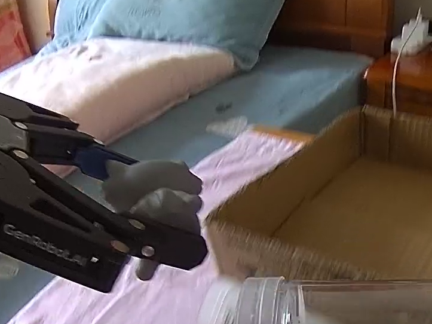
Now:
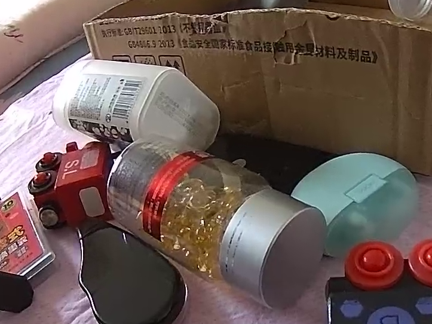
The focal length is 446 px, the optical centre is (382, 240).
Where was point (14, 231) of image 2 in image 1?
out of view
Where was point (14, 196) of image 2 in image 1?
out of view
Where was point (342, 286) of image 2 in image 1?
out of view
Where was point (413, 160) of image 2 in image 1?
out of view
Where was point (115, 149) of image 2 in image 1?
out of view
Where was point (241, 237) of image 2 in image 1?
out of view
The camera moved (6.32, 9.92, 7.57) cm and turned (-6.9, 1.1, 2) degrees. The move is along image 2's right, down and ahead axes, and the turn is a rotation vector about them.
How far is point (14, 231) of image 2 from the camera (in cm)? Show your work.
Match in image 1: out of view, so can't triangulate
Estimated depth ≈ 17.7 cm
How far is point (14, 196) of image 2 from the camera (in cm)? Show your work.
Match in image 1: out of view, so can't triangulate
Estimated depth ≈ 19.7 cm
